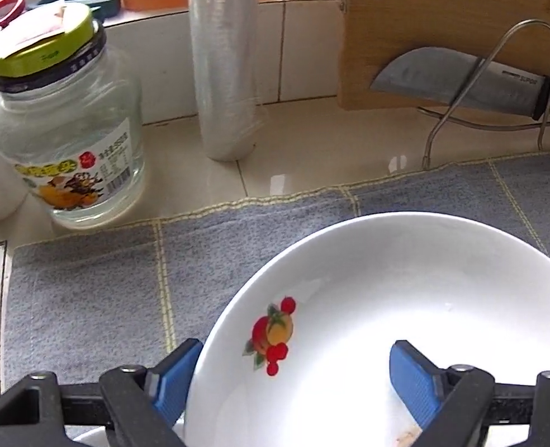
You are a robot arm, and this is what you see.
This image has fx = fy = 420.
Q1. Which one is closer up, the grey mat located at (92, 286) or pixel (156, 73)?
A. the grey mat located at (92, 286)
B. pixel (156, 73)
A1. A. the grey mat located at (92, 286)

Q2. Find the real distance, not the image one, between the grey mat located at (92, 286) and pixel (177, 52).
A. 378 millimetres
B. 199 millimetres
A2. B. 199 millimetres

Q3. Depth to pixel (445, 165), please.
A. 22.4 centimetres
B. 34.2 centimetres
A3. B. 34.2 centimetres

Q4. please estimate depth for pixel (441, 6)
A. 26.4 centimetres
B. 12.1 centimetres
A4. A. 26.4 centimetres

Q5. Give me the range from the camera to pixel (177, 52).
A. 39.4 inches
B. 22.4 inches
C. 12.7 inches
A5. C. 12.7 inches

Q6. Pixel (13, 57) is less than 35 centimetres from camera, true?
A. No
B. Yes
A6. B. Yes

